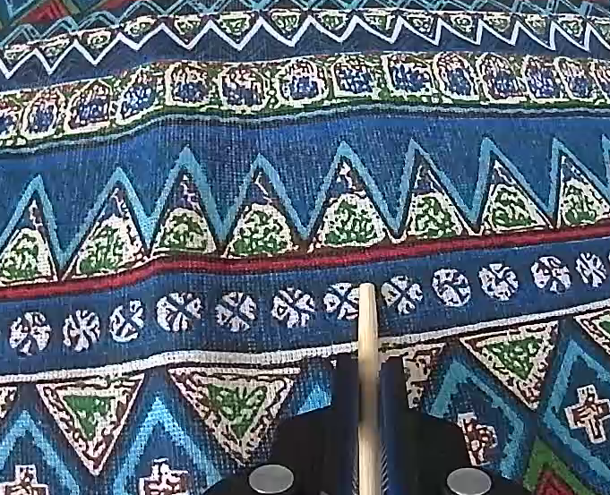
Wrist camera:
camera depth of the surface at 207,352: 5.3 inches
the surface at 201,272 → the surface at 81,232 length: 1.5 inches
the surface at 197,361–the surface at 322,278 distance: 1.6 inches
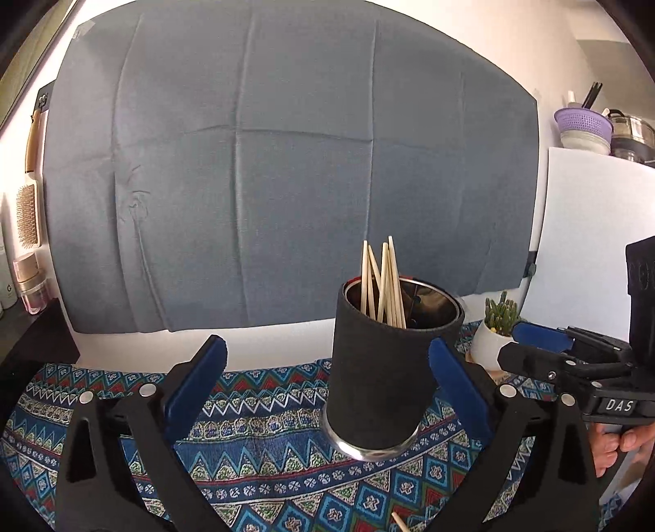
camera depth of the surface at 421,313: 9.2 inches
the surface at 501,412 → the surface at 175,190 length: 15.4 inches
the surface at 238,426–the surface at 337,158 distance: 14.8 inches
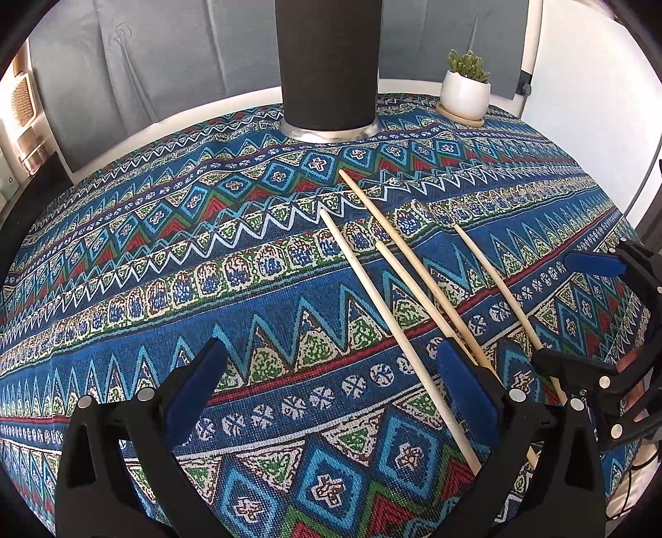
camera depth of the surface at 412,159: 8.6 inches
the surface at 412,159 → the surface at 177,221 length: 8.4 inches
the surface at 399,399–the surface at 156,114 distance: 21.2 inches
